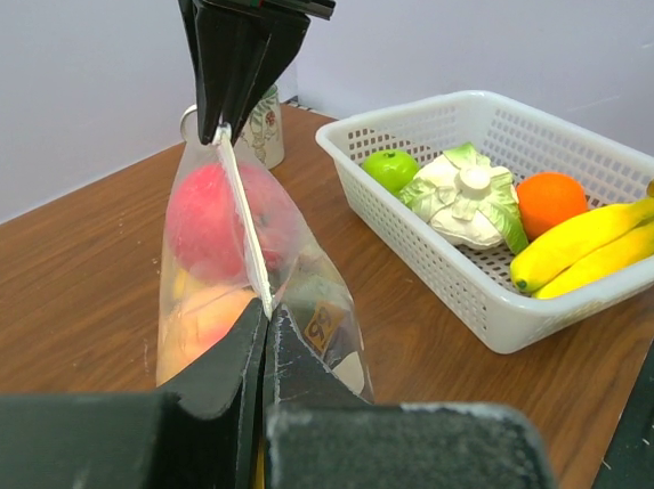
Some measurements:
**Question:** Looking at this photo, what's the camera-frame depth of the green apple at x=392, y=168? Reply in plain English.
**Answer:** Approximately 511mm.

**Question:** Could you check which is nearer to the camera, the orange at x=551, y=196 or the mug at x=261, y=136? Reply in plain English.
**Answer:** The orange is nearer the lens.

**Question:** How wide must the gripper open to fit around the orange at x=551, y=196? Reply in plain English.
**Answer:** 66mm wide.

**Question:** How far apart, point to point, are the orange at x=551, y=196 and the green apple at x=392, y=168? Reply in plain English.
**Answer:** Looks like 167mm.

